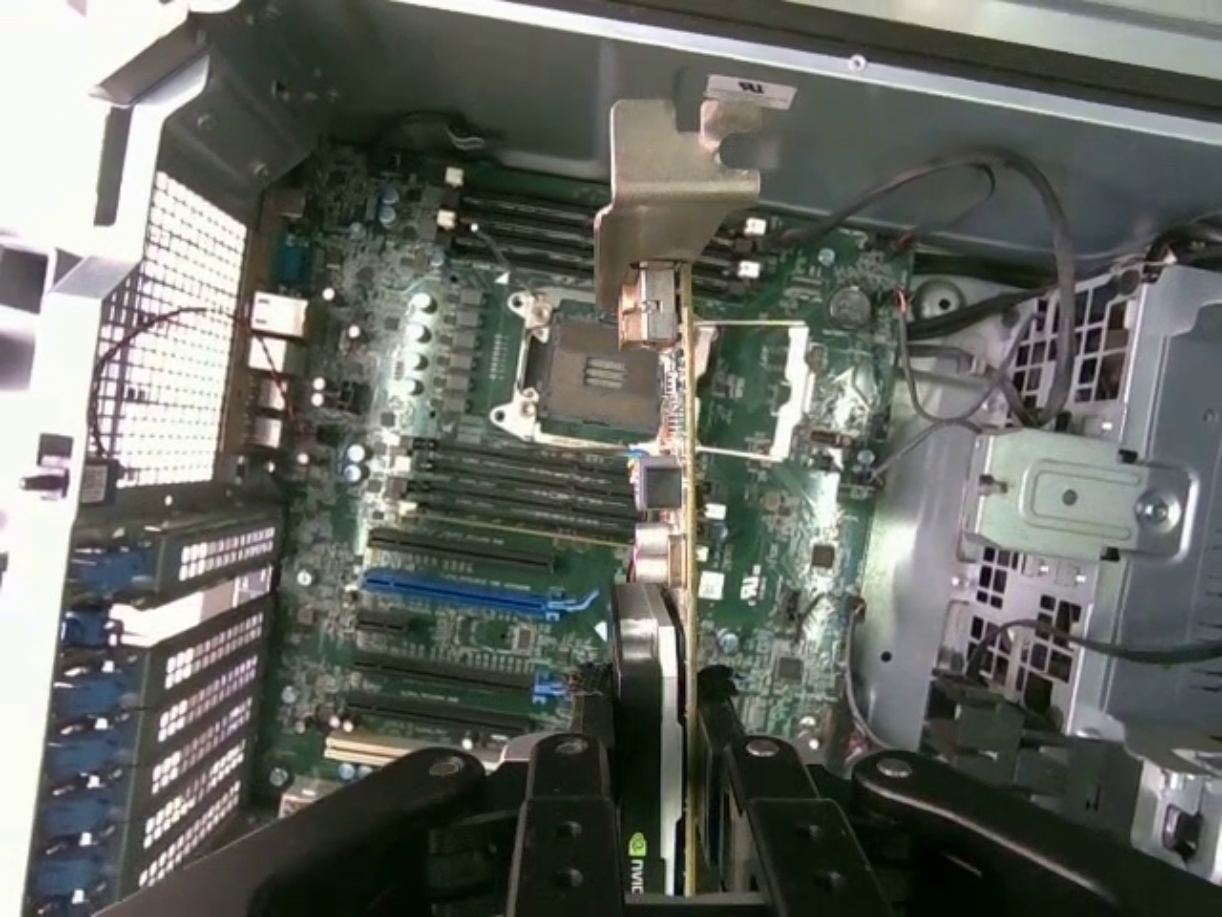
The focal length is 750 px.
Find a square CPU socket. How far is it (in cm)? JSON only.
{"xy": [587, 381], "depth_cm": 36.6}
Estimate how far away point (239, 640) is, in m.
0.331
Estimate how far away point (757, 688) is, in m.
0.374
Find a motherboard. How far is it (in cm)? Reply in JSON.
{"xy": [468, 428], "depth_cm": 36.6}
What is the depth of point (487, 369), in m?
0.365
